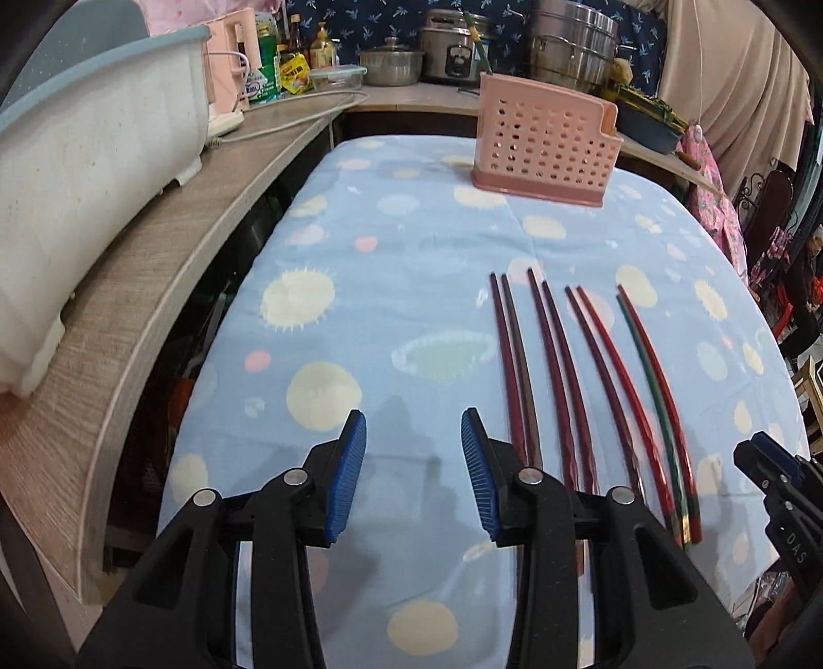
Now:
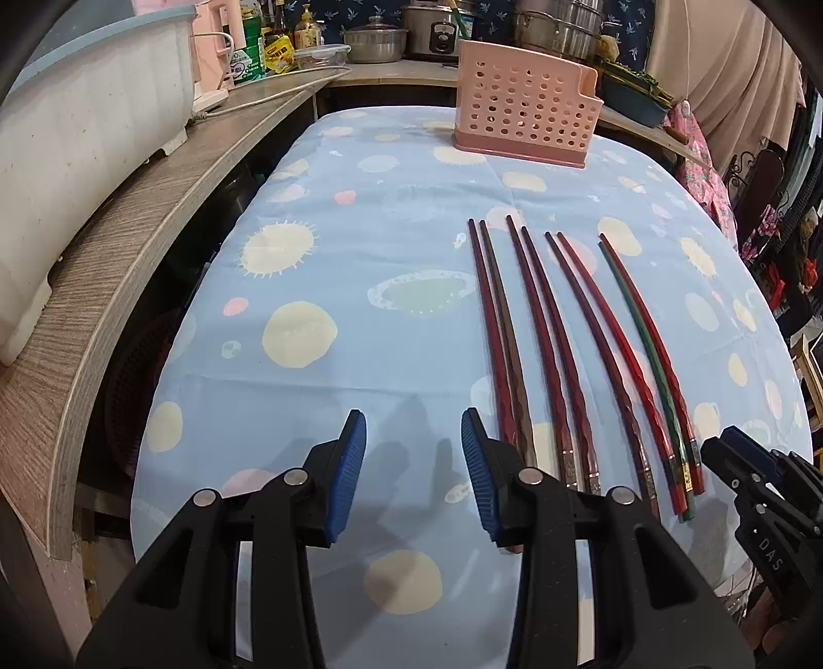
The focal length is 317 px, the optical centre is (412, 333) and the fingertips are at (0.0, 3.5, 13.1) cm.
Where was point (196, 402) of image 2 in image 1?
[221, 458]
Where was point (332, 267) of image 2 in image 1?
[354, 323]
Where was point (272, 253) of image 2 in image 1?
[293, 304]
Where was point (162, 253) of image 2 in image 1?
[181, 305]
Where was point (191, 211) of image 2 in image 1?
[209, 258]
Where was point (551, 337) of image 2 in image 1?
[567, 399]
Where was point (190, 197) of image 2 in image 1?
[207, 243]
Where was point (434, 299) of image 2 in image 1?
[457, 363]
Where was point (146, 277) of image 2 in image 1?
[165, 331]
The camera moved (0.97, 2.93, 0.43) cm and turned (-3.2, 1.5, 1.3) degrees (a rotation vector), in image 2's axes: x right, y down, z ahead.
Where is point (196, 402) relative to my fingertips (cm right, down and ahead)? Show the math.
Same point in image 1: (221, 458)
Lens distortion: too large to triangulate
Estimated depth ≈ 15.6 cm
Right of the camera ≈ -13.1 cm
Down from the camera ≈ 4.2 cm
Offset = (right, down, depth) - fingertips = (-13.1, 4.2, 15.6) - (0.0, 3.5, 13.1) = (-13.1, 0.7, 2.5) cm
Between the fingers? no
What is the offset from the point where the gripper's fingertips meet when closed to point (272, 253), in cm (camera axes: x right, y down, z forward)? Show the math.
Same point in image 1: (293, 304)
Lens distortion: too large to triangulate
Estimated depth ≈ 22.6 cm
Right of the camera ≈ -11.0 cm
Down from the camera ≈ -6.3 cm
Offset = (right, down, depth) - fingertips = (-11.0, -6.3, 22.6) - (0.0, 3.5, 13.1) = (-11.0, -9.8, 9.5) cm
Between the fingers? no
